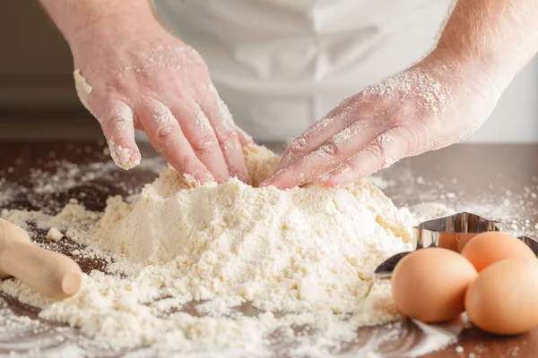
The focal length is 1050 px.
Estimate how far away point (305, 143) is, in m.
0.786
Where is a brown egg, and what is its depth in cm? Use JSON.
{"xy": [431, 284], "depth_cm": 63.6}
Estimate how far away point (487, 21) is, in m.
0.824
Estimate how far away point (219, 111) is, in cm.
89.0
